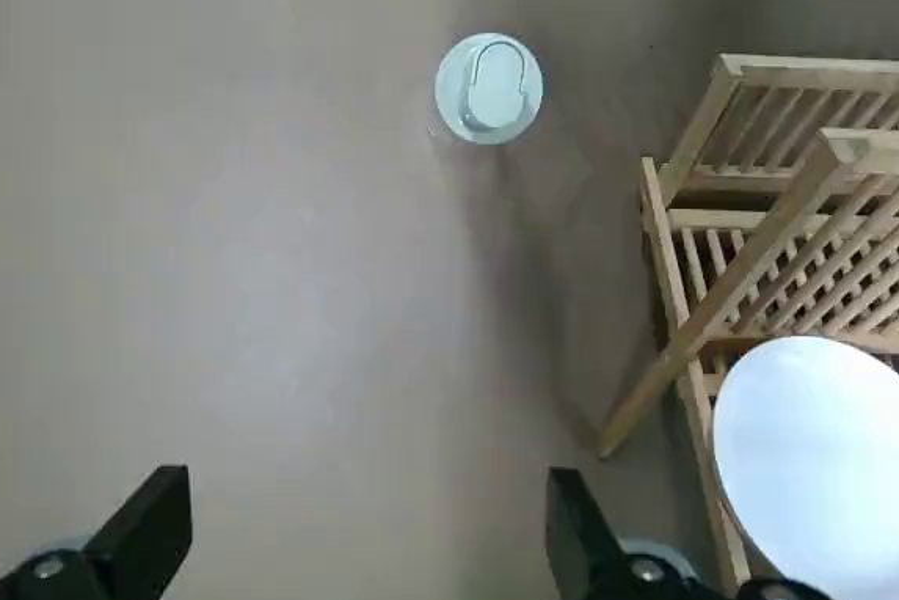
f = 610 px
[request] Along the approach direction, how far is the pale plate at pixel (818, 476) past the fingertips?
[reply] 263 millimetres
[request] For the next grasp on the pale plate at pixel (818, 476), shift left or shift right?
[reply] right
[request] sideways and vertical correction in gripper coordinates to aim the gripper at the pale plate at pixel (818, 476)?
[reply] 297 millimetres right, 122 millimetres down
